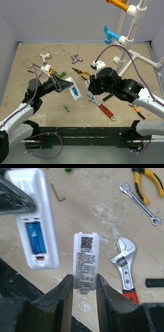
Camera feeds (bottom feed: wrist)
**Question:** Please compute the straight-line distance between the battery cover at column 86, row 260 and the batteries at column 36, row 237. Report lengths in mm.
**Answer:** 89 millimetres

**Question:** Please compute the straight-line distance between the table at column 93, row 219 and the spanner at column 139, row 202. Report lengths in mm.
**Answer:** 120 millimetres

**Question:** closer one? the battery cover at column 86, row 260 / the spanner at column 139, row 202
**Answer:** The battery cover

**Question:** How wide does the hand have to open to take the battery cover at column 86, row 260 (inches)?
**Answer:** 0.9 inches

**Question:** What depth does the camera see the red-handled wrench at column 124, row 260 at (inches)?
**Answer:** 13.8 inches

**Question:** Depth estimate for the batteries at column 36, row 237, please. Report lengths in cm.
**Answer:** 19.3 centimetres

